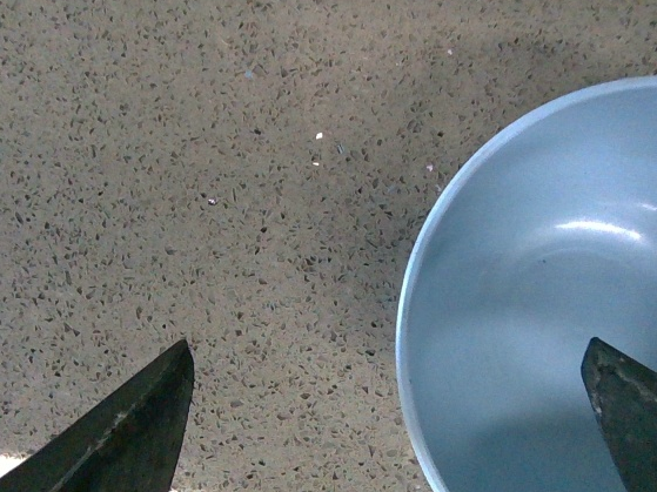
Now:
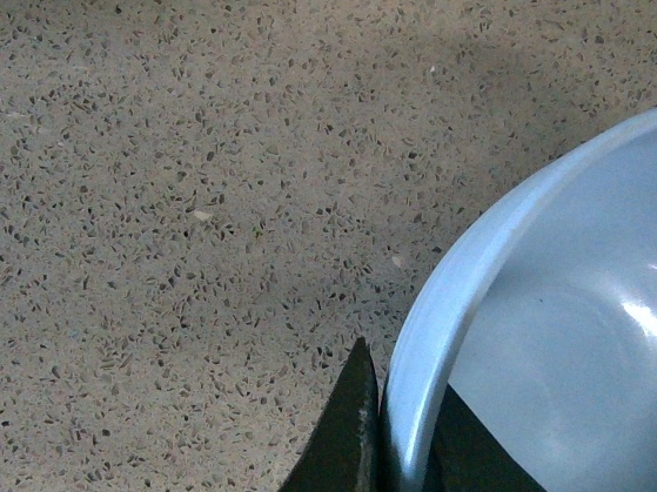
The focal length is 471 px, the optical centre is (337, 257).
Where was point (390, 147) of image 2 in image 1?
out of view
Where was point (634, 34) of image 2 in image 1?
out of view
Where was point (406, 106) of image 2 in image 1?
out of view
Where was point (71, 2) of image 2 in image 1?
out of view
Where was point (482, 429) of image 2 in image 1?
on the gripper
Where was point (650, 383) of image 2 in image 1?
out of view
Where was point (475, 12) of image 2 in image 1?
out of view
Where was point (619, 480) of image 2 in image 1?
out of view
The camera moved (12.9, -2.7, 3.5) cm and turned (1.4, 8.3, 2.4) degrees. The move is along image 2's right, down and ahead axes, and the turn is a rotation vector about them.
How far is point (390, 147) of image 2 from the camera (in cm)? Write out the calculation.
Match in image 1: out of view, so can't triangulate
Estimated depth ≈ 16.1 cm
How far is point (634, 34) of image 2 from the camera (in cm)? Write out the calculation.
Match in image 1: out of view, so can't triangulate
Estimated depth ≈ 17.4 cm
